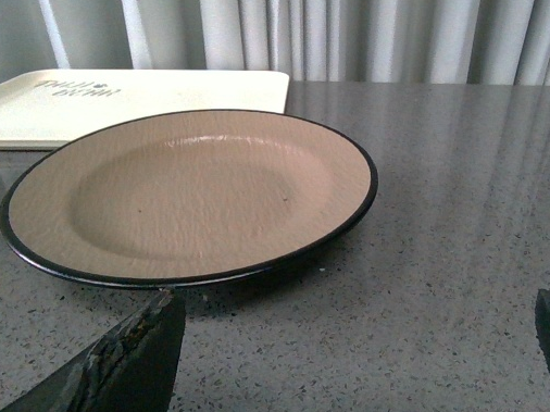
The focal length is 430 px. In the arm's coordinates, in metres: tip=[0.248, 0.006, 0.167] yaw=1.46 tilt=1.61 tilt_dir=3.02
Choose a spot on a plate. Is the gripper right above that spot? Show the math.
Plate: pixel (196, 198)
Spot straight below the gripper: below the picture
Gap right in the picture ≈ -0.094 m
Gap up in the picture ≈ 0.196 m
Picture right, in the arm's axes = (cos(yaw), sin(yaw)) = (cos(1.46), sin(1.46)) = (0.111, 0.994)
Picture up, in the arm's axes = (-sin(yaw), cos(yaw)) = (-0.994, 0.111)
Move = gap right * picture right + gap up * picture up = -0.094 * (0.111, 0.994) + 0.196 * (-0.994, 0.111) = (-0.205, -0.072) m
Target = tip + move = (0.248, 0.006) + (-0.205, -0.072) = (0.043, -0.066) m
Length of the move = sqrt((-0.205)^2 + (-0.072)^2) = 0.217 m
Lined up (within 0.02 m)? 0.217 >= 0.02, so no
